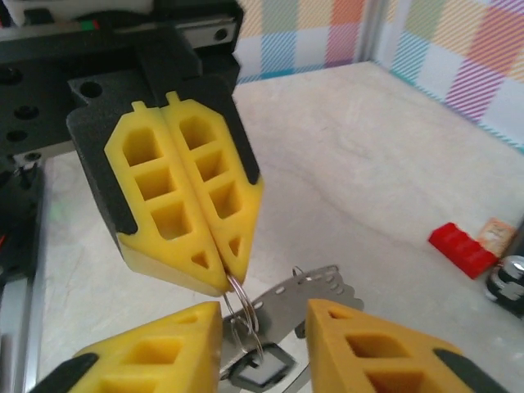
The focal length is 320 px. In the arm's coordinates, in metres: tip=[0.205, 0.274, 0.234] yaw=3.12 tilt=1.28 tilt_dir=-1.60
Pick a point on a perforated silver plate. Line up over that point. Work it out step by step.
Perforated silver plate: at (315, 288)
Spot straight below the gripper: (261, 346)
Gap right in the image ≈ 0.022 m
Gap up in the image ≈ 0.023 m
Image right, in the arm's axes = (cos(yaw), sin(yaw)) = (cos(3.12), sin(3.12)) = (-1.000, 0.022)
Image up, in the arm's axes = (-sin(yaw), cos(yaw)) = (-0.022, -1.000)
Move = gap right × image right + gap up × image up = 0.022 × (-1.000, 0.022) + 0.023 × (-0.022, -1.000) = (-0.023, -0.023) m
Target = tip + move = (0.205, 0.274) + (-0.023, -0.023) = (0.182, 0.251) m
Distance to move = √((-0.023)² + (-0.023)²) = 0.033 m
Lined up before moving (within 0.02 m)? 0.033 ≥ 0.02, so no
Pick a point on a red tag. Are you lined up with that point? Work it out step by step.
Red tag: at (461, 248)
Spot straight below the gripper: (261, 346)
Gap right in the image ≈ 0.233 m
Gap up in the image ≈ 0.180 m
Image right, in the arm's axes = (cos(yaw), sin(yaw)) = (cos(3.12), sin(3.12)) = (-1.000, 0.022)
Image up, in the arm's axes = (-sin(yaw), cos(yaw)) = (-0.022, -1.000)
Move = gap right × image right + gap up × image up = 0.233 × (-1.000, 0.022) + 0.180 × (-0.022, -1.000) = (-0.237, -0.175) m
Target = tip + move = (0.205, 0.274) + (-0.237, -0.175) = (-0.032, 0.099) m
Distance to move = √((-0.237)² + (-0.175)²) = 0.295 m
Lined up (within 0.02 m)? 0.295 ≥ 0.02, so no
